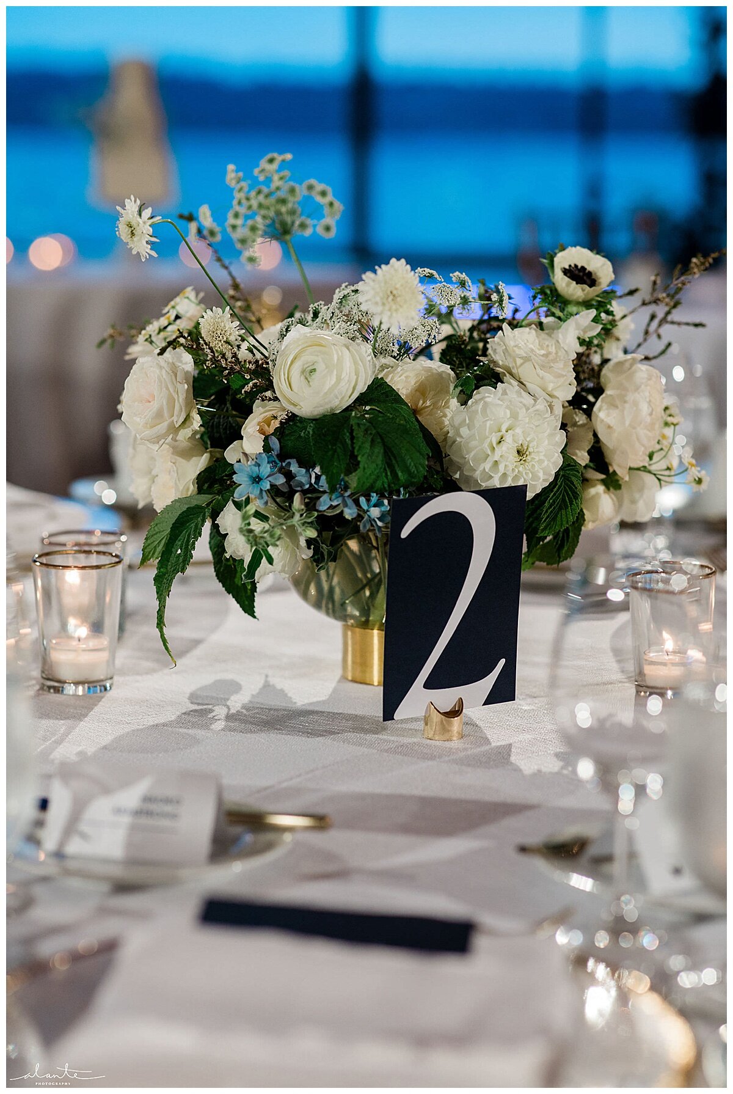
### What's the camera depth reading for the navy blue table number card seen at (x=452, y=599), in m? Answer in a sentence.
The distance from the camera to the navy blue table number card seen at (x=452, y=599) comes out to 1.07m.

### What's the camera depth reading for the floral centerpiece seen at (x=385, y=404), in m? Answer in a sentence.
The distance from the camera to the floral centerpiece seen at (x=385, y=404) comes out to 1.03m.

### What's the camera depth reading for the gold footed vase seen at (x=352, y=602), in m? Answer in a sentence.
The distance from the camera to the gold footed vase seen at (x=352, y=602) comes out to 1.15m.

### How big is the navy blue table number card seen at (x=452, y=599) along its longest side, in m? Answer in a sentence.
Measured along its longest side, the navy blue table number card seen at (x=452, y=599) is about 0.15m.

